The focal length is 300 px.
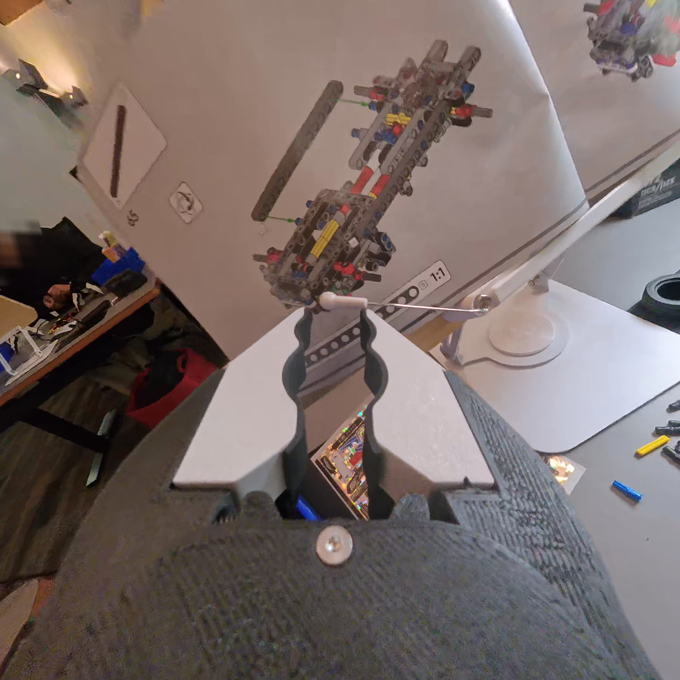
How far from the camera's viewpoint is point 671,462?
0.725ft

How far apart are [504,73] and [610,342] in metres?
0.263

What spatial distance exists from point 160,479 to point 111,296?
68.45 inches

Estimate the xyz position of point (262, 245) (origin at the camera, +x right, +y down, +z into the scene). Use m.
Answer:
(-0.044, -0.054, 0.170)

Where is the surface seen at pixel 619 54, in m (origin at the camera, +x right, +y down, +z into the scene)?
(0.153, -0.156, 0.166)

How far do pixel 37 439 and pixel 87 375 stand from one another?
144.7cm

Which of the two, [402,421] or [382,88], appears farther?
[382,88]

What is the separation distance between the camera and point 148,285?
4.161ft

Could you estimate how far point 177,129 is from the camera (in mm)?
156

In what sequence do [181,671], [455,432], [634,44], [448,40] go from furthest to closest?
[634,44], [448,40], [455,432], [181,671]

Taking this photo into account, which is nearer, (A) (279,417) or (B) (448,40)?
(A) (279,417)

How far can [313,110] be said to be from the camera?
0.483 ft

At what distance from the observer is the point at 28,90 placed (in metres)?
3.266

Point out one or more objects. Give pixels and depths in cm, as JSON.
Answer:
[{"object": "open instruction booklet", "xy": [327, 138], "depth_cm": 15.3}, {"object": "white stand", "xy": [559, 369], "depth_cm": 29.4}, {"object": "tyre", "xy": [671, 296], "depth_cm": 29.1}]

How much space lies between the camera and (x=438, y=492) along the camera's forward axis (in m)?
0.063

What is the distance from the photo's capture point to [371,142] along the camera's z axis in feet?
0.499

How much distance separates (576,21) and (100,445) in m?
2.456

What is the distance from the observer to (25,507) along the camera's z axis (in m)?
1.913
